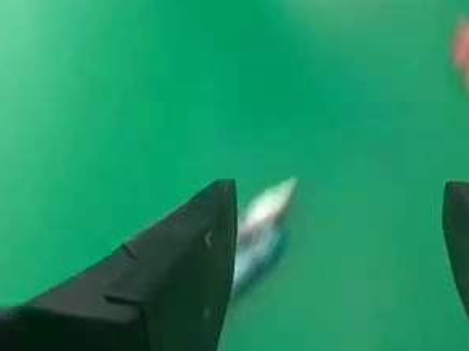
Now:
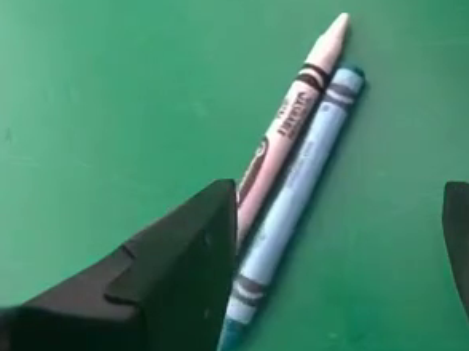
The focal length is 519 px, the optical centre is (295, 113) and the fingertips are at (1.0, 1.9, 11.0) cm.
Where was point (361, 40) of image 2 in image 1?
[299, 207]
